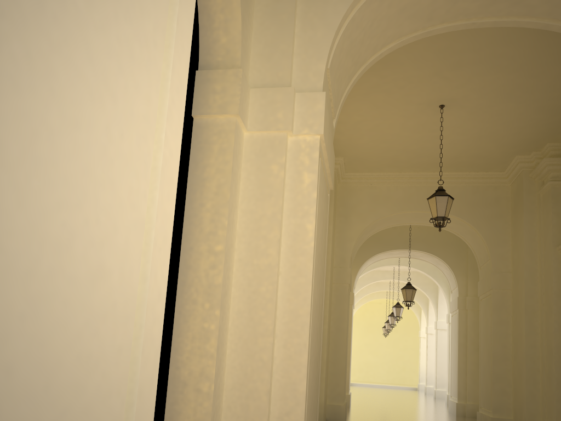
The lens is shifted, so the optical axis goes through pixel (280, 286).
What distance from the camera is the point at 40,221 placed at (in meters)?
0.72

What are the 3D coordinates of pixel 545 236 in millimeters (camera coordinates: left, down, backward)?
(-5960, -1137, -10795)

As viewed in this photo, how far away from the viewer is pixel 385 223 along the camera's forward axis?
537 inches

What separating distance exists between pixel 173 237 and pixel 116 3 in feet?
10.2

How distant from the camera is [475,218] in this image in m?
12.5

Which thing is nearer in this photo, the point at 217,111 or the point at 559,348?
the point at 217,111

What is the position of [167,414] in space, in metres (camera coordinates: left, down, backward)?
(0.92, 1.03, -3.91)

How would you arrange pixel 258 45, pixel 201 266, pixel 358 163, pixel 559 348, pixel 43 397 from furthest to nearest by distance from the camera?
pixel 358 163, pixel 559 348, pixel 258 45, pixel 201 266, pixel 43 397

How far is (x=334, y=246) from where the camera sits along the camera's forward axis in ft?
42.5

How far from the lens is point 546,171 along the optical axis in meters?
10.7

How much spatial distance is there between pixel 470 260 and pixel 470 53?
9.86 m

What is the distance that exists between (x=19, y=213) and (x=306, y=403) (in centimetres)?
376

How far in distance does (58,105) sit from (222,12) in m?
4.14

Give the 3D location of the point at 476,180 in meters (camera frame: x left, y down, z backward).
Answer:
(-5.11, -2.77, -12.49)

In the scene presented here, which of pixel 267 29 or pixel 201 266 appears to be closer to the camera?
pixel 201 266

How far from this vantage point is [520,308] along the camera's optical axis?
11305 millimetres

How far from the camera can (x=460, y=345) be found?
1630cm

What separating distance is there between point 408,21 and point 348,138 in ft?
18.1

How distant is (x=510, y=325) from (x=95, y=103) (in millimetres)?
12663

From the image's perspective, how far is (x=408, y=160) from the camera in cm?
1199

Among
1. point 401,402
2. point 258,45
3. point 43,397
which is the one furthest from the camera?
point 401,402

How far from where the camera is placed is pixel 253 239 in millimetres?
4331

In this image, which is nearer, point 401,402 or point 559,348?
point 559,348
